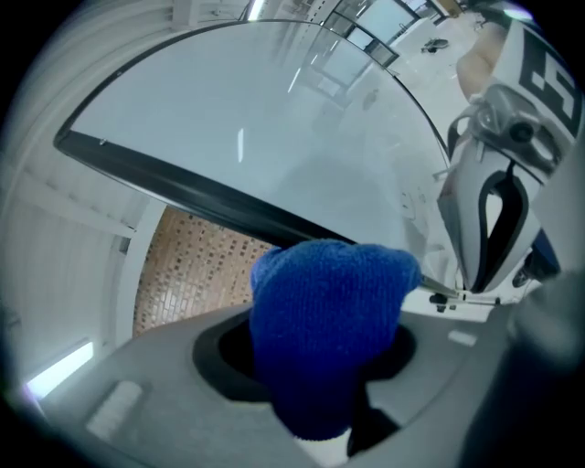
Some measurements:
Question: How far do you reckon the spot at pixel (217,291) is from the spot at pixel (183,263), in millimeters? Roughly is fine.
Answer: 406

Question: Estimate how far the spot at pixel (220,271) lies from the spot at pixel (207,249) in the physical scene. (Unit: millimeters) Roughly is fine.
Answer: 241

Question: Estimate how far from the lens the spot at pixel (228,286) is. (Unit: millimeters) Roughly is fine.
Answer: 1185

